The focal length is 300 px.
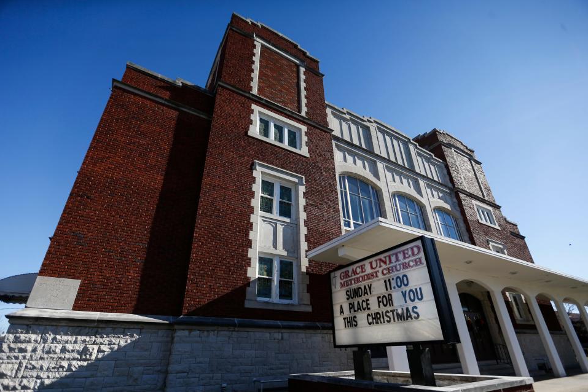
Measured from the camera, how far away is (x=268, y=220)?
35.7 ft

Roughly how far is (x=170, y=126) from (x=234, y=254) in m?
5.66

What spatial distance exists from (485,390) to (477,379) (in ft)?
4.14

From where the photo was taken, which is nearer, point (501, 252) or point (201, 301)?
point (201, 301)

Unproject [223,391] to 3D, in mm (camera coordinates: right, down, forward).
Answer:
(-1760, 4908, 7494)

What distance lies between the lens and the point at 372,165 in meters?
17.1

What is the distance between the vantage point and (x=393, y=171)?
1804cm

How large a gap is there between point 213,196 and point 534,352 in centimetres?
1950

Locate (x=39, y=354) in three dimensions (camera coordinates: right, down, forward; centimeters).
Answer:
(-564, 350, 659)

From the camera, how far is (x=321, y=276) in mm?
10735

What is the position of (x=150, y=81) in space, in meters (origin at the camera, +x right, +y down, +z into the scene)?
(-5.72, -4.56, 11.85)

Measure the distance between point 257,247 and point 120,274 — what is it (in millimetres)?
4028

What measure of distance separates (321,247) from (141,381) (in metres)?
5.94

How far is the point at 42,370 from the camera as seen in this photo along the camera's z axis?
652 cm

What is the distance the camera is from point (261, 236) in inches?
410

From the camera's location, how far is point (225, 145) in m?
11.3

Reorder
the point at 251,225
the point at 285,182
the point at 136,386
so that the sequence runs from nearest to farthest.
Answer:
1. the point at 136,386
2. the point at 251,225
3. the point at 285,182

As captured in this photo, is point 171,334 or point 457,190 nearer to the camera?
point 171,334

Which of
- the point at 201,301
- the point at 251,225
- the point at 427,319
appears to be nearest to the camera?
the point at 427,319

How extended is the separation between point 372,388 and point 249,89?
12144 millimetres

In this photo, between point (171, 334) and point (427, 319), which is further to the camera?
point (171, 334)

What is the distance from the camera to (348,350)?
9.81 metres

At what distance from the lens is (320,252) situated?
9.74m
